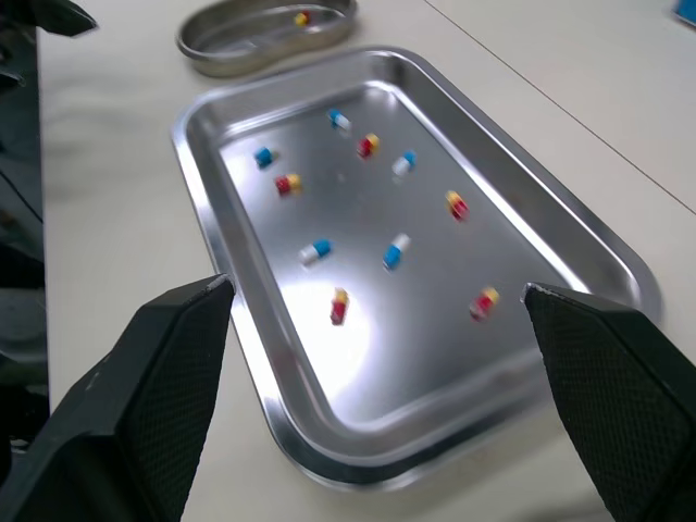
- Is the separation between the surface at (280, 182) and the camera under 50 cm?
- yes
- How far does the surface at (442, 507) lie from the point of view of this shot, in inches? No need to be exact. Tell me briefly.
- In this image, the depth of the surface at (442, 507) is roughly 7 in.
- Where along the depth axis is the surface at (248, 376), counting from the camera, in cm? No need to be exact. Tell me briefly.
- The surface at (248, 376) appears at a camera distance of 22 cm.
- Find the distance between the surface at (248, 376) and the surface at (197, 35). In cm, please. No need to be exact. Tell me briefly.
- distance from the surface at (248, 376) to the surface at (197, 35) is roughly 36 cm
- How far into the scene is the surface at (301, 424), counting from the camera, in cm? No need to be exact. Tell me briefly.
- From where the picture was taken, the surface at (301, 424) is about 19 cm away.
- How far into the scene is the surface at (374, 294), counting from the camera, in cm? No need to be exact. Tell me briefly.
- The camera is separated from the surface at (374, 294) by 25 cm.
